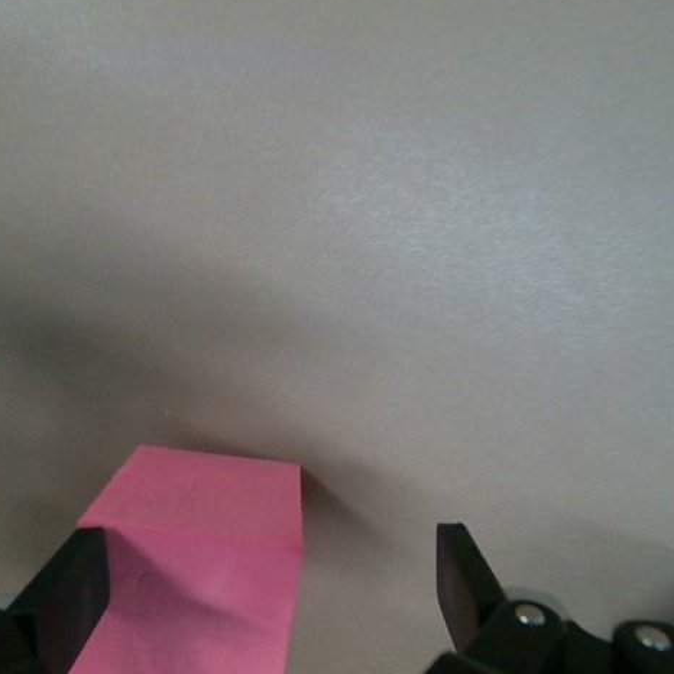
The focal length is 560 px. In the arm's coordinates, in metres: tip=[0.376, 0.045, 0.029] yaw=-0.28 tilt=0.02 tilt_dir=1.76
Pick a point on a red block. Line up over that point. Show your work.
Red block: pixel (198, 573)
Going straight down, the gripper lands at: (273, 532)
Gap right in the picture ≈ -0.017 m
Gap up in the picture ≈ -0.001 m
Picture right, in the arm's axes = (cos(yaw), sin(yaw)) = (cos(-0.28), sin(-0.28)) = (0.961, -0.276)
Picture up, in the arm's axes = (-sin(yaw), cos(yaw)) = (0.276, 0.961)
Move = gap right * picture right + gap up * picture up = -0.017 * (0.961, -0.276) + (-0.001) * (0.276, 0.961) = (-0.017, 0.004) m
New position = tip + move = (0.376, 0.045) + (-0.017, 0.004) = (0.359, 0.049) m
Distance to move = sqrt((-0.017)^2 + 0.004^2) = 0.017 m
Lined up before moving (within 0.02 m)? 0.017 < 0.02, so yes
